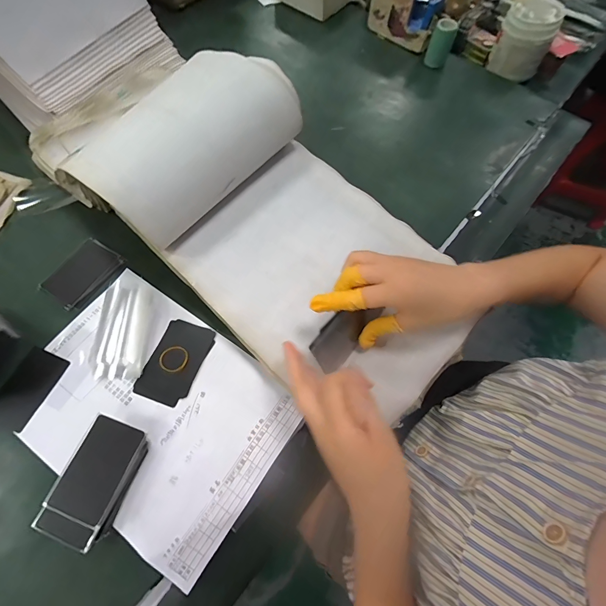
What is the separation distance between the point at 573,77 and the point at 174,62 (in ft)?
2.608

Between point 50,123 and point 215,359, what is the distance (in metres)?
0.448

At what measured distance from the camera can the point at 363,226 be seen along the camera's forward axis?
1.374ft

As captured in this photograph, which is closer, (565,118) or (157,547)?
(157,547)

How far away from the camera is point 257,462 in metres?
0.344

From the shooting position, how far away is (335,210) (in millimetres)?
434

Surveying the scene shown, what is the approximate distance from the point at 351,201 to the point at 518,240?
4.329 feet

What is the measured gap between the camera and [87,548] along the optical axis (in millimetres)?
296

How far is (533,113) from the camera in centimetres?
59.3

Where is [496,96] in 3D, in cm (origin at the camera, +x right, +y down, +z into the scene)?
(35.2, -37.4, 59.7)

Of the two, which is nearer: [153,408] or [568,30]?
[153,408]

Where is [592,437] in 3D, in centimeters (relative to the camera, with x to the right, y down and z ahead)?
(20.1, 9.3, 22.8)

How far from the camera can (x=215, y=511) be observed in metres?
0.327

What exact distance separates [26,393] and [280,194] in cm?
37.8

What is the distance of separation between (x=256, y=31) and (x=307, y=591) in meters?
1.413

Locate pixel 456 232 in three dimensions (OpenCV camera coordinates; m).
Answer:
(0.231, -0.107, 0.495)

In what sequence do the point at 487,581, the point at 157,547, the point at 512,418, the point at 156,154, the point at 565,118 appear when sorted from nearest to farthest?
the point at 487,581, the point at 512,418, the point at 157,547, the point at 156,154, the point at 565,118

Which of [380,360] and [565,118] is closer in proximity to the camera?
[380,360]

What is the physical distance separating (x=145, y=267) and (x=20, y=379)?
186 mm

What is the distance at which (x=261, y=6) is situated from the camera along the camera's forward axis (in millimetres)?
700

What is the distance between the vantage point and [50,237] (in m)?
0.447

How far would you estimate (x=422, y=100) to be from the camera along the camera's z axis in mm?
597

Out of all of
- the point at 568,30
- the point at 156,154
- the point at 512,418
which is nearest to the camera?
the point at 512,418
